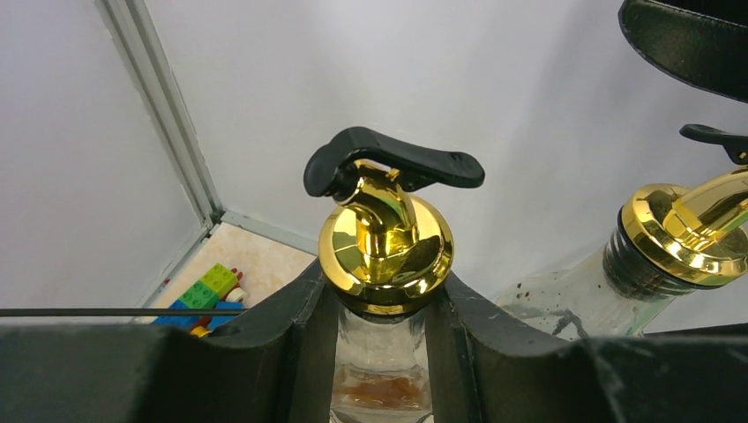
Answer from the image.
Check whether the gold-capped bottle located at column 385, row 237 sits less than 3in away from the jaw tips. yes
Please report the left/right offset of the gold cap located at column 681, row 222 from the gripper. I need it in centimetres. right: 8.8
